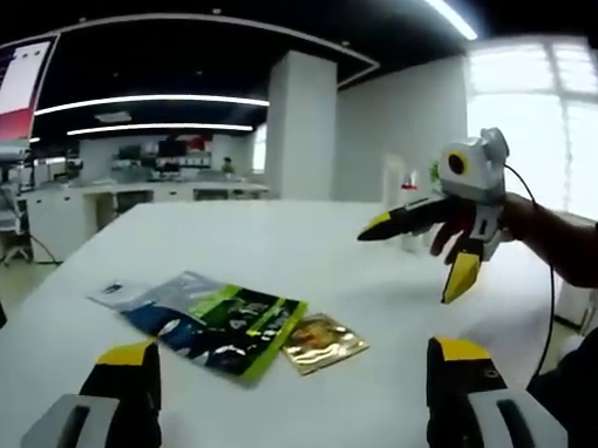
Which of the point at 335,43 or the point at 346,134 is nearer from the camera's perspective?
the point at 335,43

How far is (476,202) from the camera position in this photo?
0.715 feet

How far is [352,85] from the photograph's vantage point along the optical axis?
372.6 centimetres

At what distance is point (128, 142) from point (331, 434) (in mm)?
6032

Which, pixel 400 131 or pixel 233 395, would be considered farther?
pixel 400 131

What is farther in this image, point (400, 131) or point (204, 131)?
point (204, 131)

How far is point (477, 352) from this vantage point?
71 millimetres

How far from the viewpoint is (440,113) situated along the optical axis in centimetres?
237.5

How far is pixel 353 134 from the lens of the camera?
3.80 meters

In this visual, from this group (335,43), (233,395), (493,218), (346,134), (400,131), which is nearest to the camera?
(233,395)

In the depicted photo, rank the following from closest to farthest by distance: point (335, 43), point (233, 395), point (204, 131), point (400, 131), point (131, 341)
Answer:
point (233, 395), point (131, 341), point (335, 43), point (400, 131), point (204, 131)

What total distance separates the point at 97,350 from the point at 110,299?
8.6 cm

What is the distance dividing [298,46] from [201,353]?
358.1 centimetres

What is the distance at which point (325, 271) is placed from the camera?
33.7 centimetres

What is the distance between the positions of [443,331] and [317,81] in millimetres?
3280

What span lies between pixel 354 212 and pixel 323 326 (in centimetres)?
77.0

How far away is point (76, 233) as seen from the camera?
1745 millimetres

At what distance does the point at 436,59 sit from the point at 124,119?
19.148 ft

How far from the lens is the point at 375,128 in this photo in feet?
11.03

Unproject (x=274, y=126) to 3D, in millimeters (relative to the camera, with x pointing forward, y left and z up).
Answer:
(3025, 302, 1266)

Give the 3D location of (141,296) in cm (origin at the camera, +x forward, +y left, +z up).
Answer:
(21.5, 16.6, -7.6)

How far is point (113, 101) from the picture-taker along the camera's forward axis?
10.929 feet

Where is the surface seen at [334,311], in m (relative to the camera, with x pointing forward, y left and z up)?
(0.233, -0.036, -0.086)
